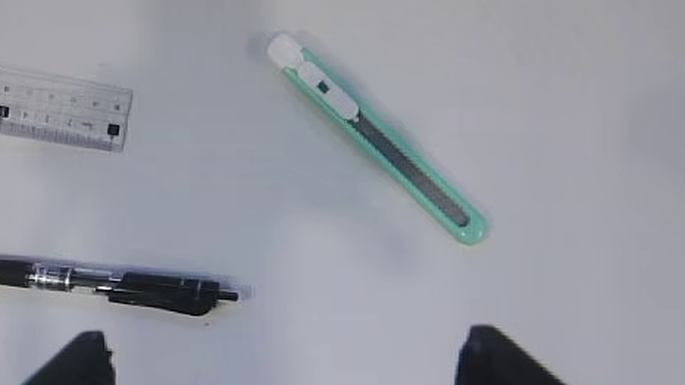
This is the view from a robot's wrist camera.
### What distance lies between the pen @ [187, 296] and the tips of the gripper? Tell me briefly.
The pen @ [187, 296] lies roughly 20.2 centimeters from the fingertips.

### How far forward, along the gripper's axis, is the mint-green utility knife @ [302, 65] from the tips of the jaws? Use a full sentence.
The axial distance from the jaws to the mint-green utility knife is 21.6 centimeters.

### Which side of the fingers is the mint-green utility knife on, and how far over? Use a full sentence.
Centering the tool tip on the mint-green utility knife calls for a sideways translation of 1.4 centimeters to the right.

